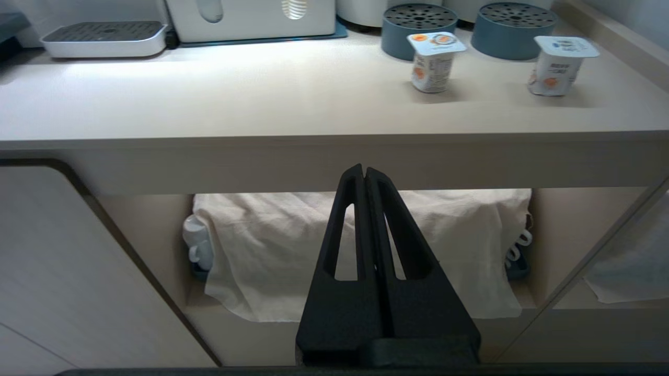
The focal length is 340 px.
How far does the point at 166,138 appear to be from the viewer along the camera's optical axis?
0.41 m

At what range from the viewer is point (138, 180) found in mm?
462

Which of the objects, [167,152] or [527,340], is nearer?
[167,152]

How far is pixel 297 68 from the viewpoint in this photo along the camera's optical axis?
0.54 meters

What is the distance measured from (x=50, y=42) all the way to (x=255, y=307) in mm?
620

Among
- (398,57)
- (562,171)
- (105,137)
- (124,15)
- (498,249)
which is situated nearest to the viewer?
(105,137)

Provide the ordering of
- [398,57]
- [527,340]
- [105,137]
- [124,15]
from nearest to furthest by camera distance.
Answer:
[105,137]
[398,57]
[124,15]
[527,340]

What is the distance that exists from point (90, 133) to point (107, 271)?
11.92 inches

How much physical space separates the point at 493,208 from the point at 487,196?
0.03m

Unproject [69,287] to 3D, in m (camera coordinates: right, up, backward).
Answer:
(-0.506, -0.181, -0.646)

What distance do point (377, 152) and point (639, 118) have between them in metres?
0.33

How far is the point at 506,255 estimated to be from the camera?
2.490ft

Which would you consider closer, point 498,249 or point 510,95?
point 510,95

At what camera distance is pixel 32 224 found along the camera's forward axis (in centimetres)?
51.0

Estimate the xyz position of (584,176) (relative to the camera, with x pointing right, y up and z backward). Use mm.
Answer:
(340, 22, -465)

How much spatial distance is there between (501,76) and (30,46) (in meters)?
0.79

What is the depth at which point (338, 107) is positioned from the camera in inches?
17.87

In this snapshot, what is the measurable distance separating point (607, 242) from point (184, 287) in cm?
84.5

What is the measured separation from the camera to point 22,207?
18.91 inches

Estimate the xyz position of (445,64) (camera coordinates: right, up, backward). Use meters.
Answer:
(0.143, 0.168, -0.446)

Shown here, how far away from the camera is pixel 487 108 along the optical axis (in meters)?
0.45

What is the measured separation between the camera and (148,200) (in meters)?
0.63

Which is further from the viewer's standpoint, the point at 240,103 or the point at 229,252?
the point at 229,252
